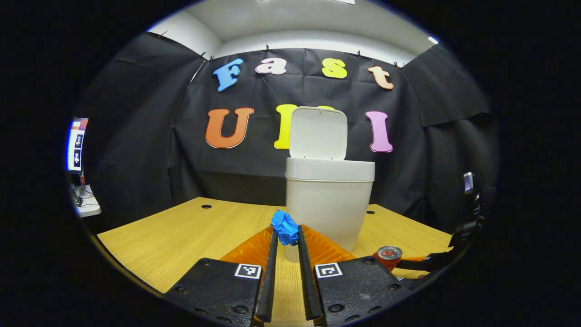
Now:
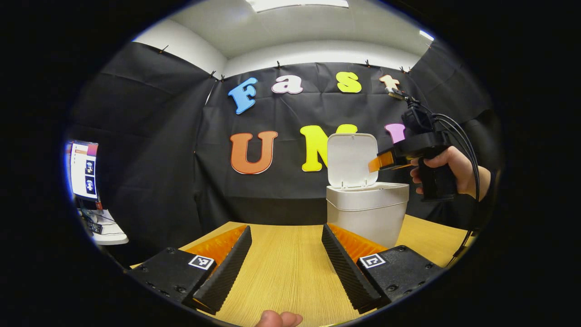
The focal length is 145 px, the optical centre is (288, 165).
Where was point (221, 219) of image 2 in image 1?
[191, 193]
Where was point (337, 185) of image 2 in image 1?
[298, 157]
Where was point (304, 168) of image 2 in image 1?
[276, 145]
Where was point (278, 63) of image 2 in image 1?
[267, 47]
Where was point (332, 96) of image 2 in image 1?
[315, 80]
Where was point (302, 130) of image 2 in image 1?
[278, 108]
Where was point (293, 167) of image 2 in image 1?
[265, 144]
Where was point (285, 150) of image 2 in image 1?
[259, 126]
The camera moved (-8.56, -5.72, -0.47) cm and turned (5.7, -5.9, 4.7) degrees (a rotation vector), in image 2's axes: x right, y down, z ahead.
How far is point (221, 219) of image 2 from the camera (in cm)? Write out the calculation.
In image 1: (191, 193)
Lens distortion: too large to triangulate
Depth by eye: about 80.7 cm
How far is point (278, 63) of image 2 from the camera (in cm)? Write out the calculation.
In image 1: (267, 47)
Lens distortion: too large to triangulate
Depth by eye: about 92.1 cm
